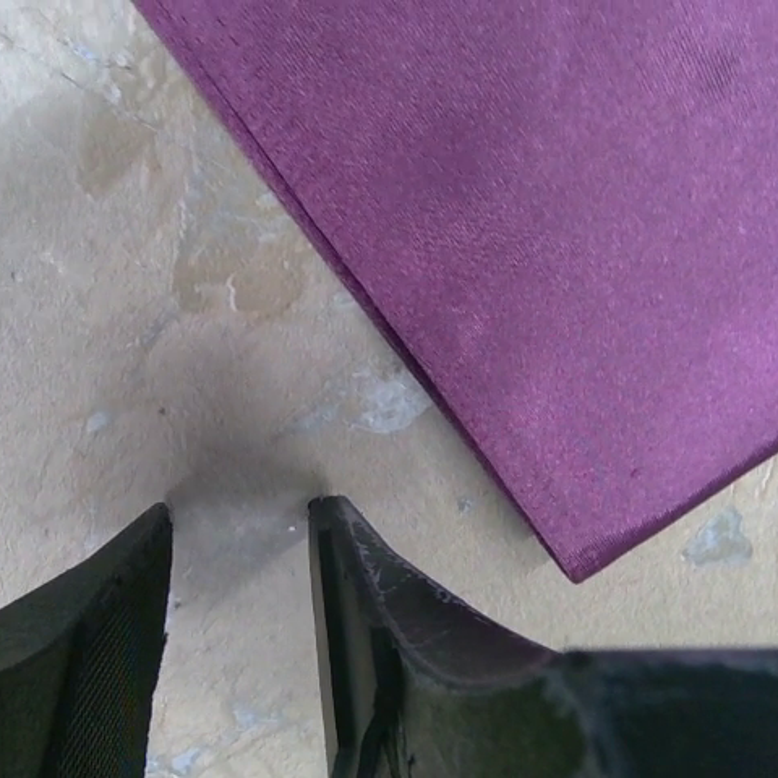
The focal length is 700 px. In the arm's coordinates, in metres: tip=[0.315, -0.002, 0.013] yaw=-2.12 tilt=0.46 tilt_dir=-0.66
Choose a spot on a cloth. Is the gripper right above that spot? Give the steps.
Cloth: pixel (623, 195)
Going straight down, the gripper lands at: (251, 505)
Offset right in the picture ≈ 0.071 m
Offset up in the picture ≈ 0.066 m
Picture right, in the arm's axes = (cos(yaw), sin(yaw)) = (cos(-2.12), sin(-2.12)) = (-0.522, -0.853)
Picture up, in the arm's axes = (-sin(yaw), cos(yaw)) = (0.853, -0.522)
Move = offset right × picture right + offset up × picture up = 0.071 × (-0.522, -0.853) + 0.066 × (0.853, -0.522) = (0.019, -0.095) m
Goal = tip + move = (0.315, -0.002) + (0.019, -0.095) = (0.334, -0.097) m
Distance to move = √(0.019² + (-0.095)²) = 0.097 m
Lined up (within 0.02 m)? 0.097 ≥ 0.02, so no
